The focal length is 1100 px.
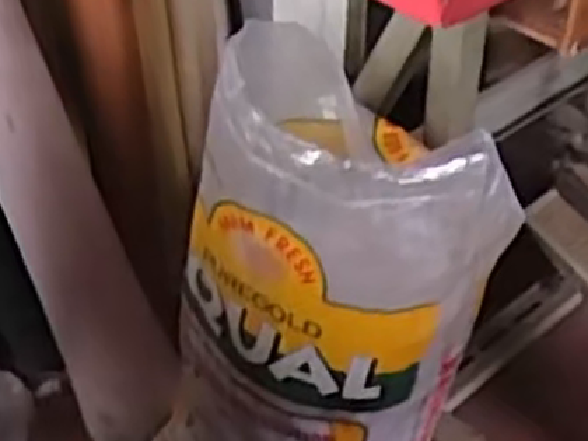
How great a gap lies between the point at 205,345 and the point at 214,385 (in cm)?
4.4

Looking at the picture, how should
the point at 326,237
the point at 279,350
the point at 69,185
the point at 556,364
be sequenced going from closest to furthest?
the point at 326,237, the point at 279,350, the point at 69,185, the point at 556,364

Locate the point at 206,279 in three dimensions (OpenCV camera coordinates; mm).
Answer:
(-84, 57, 1090)

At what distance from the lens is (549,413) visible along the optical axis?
154.4 centimetres

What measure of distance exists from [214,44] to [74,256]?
39.2 centimetres

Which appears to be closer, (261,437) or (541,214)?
(261,437)

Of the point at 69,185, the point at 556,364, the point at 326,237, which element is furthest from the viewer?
the point at 556,364

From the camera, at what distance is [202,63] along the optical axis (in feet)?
5.384

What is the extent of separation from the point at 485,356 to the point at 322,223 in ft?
2.424

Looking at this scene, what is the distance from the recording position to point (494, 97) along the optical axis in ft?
6.000

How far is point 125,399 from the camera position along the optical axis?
147.4 cm

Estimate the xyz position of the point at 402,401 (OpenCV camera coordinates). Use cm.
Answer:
(10.8, 18.0, 109.0)

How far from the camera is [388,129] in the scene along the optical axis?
1.207 m

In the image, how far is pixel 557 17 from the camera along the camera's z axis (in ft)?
3.494

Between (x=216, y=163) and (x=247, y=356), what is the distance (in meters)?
0.196

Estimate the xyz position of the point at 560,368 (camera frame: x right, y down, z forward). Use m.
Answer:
(0.397, 0.222, 1.606)

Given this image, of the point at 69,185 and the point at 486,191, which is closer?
the point at 486,191

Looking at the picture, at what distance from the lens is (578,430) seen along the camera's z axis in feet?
4.979

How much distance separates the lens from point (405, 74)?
122.0cm

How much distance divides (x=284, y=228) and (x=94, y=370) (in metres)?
0.586

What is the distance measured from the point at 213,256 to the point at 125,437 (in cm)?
50.5

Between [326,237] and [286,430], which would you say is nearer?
[326,237]

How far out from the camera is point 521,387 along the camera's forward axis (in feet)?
5.162
